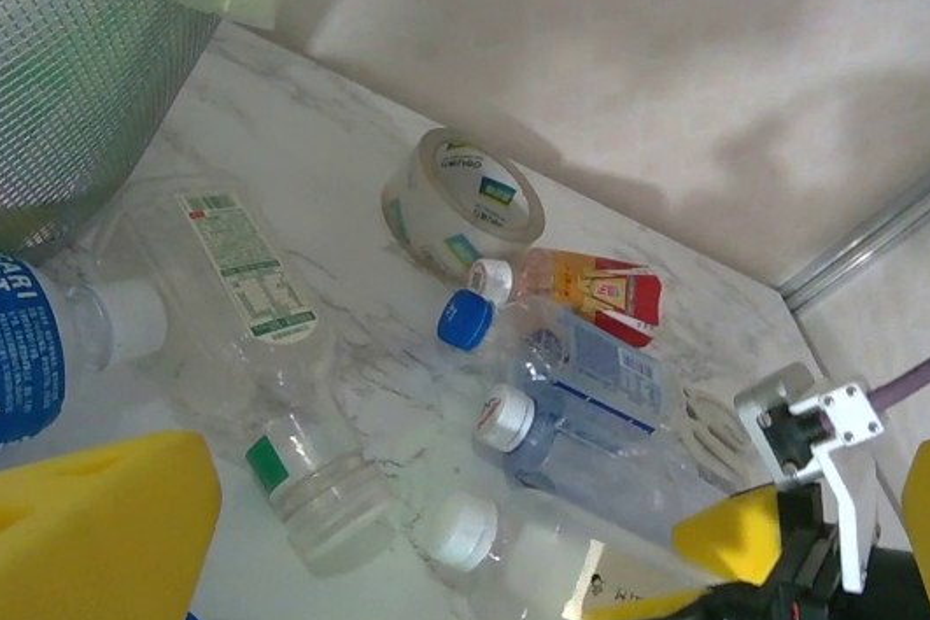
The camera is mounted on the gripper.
1. To grab the tape roll, should the gripper head left or right in the camera's view?
left
2. As the camera sees it, are both 'the gripper isn't left of the tape roll' and 'the tape roll isn't right of the gripper' true?
yes
